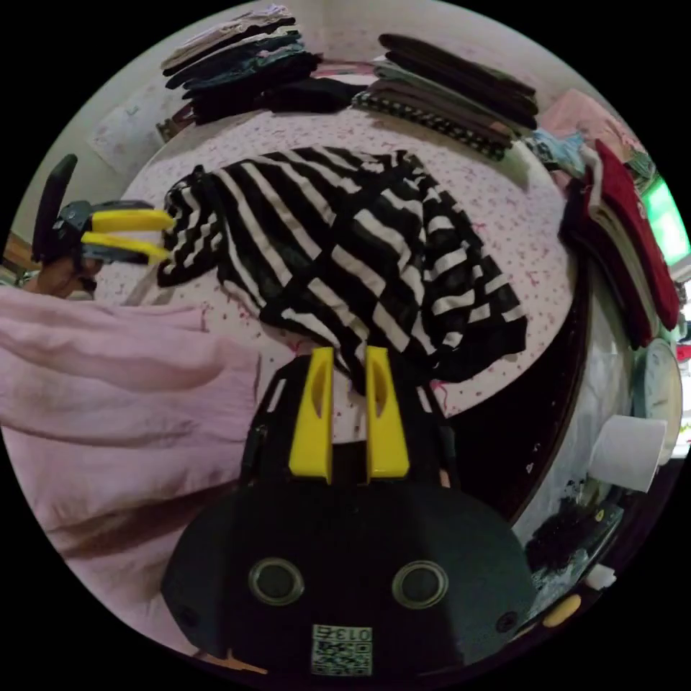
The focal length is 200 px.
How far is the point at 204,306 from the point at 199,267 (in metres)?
0.048

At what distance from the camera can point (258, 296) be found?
15.9 cm

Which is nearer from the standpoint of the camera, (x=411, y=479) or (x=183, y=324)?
(x=411, y=479)

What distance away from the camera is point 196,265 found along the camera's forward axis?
17.0cm

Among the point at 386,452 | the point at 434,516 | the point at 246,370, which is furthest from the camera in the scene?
the point at 246,370

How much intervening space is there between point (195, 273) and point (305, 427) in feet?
0.687

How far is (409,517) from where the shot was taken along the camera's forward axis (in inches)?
1.59

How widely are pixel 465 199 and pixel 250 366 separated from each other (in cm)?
30.5

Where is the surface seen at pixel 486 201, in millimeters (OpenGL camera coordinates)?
(185, 198, -183)

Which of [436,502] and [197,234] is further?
[197,234]

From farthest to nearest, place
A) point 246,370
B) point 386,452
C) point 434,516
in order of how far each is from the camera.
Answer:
point 246,370
point 386,452
point 434,516

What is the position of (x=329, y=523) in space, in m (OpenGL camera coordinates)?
(-0.004, -0.044, -0.040)

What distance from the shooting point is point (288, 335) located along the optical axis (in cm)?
16.4

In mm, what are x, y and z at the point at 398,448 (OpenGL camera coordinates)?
(18, -34, -64)

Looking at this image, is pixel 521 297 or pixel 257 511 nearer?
pixel 257 511

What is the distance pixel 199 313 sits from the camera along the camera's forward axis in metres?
0.164

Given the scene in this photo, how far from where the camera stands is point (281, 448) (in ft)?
0.212

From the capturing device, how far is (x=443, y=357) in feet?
0.500

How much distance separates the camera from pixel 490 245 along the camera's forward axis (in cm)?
17.4

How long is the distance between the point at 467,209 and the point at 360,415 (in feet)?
0.845

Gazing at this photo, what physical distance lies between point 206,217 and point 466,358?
0.313 m

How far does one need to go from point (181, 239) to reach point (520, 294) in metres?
0.393

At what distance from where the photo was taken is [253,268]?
16.0cm
